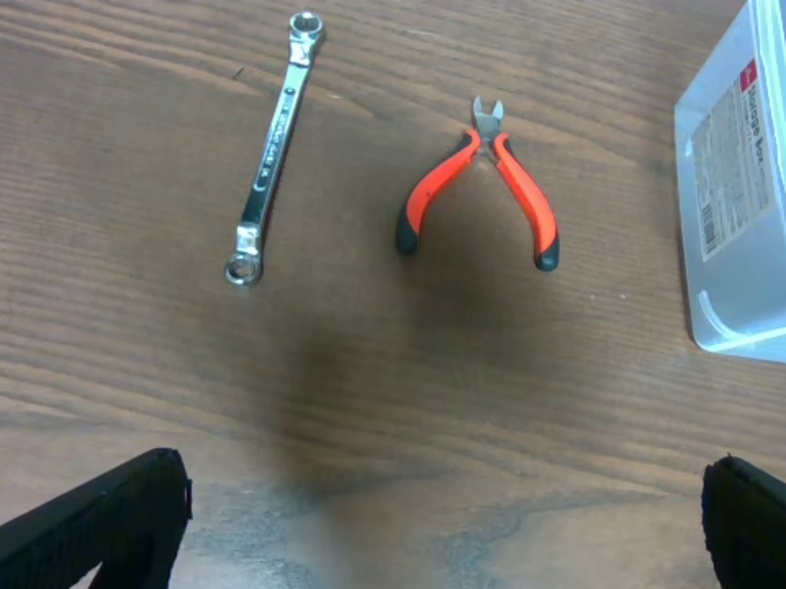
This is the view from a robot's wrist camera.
Q1. Which way, left or right in the camera view, would the white label at 729,144 need to slide to close the horizontal gap with the wrench at 249,238?
A1. left

Q2. Working rightmost-first in the camera view, which should be grasped before the other, the white label at 729,144 or the pliers at 485,131?
A2. the white label

Q3. Is the gripper's right side, from the camera's view, the side facing the wrench at 249,238?
A3. no

Q4. If you cropped rows off the bottom of the photo one at a time, which of the pliers at 485,131 or the wrench at 249,238 would disappear first?
A4. the wrench

